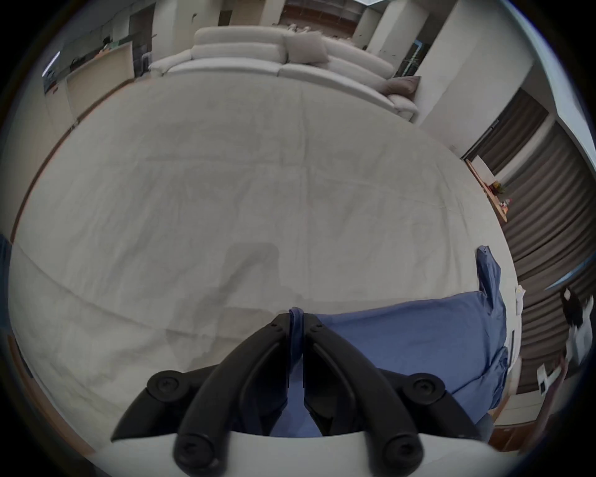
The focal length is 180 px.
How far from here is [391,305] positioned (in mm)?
177

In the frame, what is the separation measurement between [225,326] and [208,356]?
0.03 metres

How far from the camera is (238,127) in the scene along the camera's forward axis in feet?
0.83

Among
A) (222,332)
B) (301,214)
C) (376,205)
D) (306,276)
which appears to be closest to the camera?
(222,332)

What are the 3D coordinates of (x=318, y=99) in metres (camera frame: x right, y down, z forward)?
(0.060, -0.405, 0.405)

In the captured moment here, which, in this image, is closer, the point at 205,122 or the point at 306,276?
the point at 306,276

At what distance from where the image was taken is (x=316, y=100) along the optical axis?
399mm

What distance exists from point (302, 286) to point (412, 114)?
1.95 meters

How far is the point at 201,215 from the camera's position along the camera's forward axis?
0.17 meters

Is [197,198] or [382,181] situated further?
[382,181]

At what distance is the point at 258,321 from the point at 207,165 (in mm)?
199

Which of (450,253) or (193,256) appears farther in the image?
(450,253)

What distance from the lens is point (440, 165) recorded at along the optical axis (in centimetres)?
45.5

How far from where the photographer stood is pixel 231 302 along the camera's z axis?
14.4 cm

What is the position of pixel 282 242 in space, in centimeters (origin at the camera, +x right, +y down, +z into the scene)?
(-1.6, 0.3, 18.1)

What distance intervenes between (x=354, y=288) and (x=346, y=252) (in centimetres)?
4.2

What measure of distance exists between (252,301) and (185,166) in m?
0.19

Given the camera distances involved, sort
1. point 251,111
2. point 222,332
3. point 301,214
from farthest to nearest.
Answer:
point 251,111
point 301,214
point 222,332

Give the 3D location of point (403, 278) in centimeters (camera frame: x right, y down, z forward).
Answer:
(13.6, 5.0, 19.9)

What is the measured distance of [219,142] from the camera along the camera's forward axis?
0.23 meters

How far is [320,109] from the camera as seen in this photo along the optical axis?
14.32 inches

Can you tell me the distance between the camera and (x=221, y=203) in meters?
0.18

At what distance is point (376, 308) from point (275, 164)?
0.22 meters
